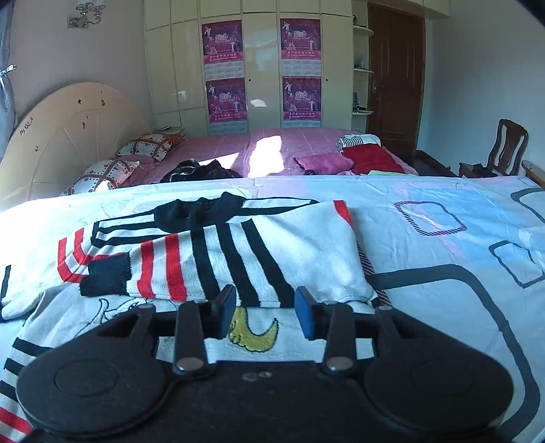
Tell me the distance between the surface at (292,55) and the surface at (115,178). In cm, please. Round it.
About 200 cm
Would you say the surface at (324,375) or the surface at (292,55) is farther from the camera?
The surface at (292,55)
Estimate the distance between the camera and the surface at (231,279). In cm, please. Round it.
About 28 cm
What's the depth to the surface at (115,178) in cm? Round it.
About 110 cm
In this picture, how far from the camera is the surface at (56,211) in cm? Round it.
About 46 cm
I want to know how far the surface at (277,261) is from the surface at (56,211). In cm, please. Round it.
About 56 cm
